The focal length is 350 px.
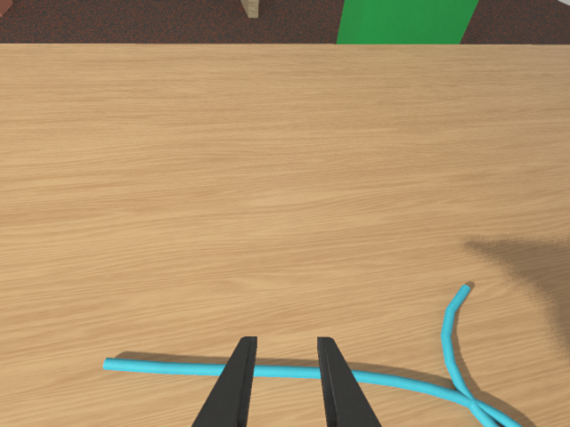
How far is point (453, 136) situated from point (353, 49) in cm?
25.2

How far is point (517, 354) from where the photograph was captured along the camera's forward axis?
0.235 m

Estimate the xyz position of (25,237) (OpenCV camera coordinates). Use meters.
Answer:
(-0.197, 0.018, 0.262)

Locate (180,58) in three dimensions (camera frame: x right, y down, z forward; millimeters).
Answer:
(-148, -220, 489)

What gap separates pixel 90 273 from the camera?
0.808ft

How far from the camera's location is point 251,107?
41.8 centimetres

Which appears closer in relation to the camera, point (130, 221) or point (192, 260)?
point (192, 260)

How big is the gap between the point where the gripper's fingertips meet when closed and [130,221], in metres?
0.213

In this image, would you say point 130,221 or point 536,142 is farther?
point 536,142

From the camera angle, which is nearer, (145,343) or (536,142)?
(145,343)

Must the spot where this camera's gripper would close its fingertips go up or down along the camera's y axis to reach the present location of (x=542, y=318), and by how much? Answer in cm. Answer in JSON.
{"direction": "down", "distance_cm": 3.6}

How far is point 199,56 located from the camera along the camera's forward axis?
0.498 m

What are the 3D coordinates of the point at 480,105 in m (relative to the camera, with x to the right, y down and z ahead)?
(0.269, -0.149, 0.477)

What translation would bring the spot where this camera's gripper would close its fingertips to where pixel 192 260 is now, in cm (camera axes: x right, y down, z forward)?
(-7.0, -0.7, 14.7)

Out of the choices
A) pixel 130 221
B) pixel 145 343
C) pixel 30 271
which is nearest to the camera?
pixel 145 343

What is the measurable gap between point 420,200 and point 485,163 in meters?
0.115

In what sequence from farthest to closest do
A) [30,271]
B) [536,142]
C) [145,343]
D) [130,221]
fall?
[536,142]
[130,221]
[30,271]
[145,343]

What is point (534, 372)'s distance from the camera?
0.228m

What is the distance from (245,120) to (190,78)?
4.64 inches

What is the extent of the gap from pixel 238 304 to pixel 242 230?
0.220 ft

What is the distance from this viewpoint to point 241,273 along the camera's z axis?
258mm

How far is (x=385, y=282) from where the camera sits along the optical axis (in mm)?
265

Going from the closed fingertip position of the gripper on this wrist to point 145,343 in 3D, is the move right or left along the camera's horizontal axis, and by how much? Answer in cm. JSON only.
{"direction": "left", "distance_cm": 8.8}

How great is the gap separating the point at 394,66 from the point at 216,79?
279 mm

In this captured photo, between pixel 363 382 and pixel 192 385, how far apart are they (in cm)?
10.2

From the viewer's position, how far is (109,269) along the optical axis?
250mm

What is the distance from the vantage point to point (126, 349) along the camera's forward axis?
21.3 cm
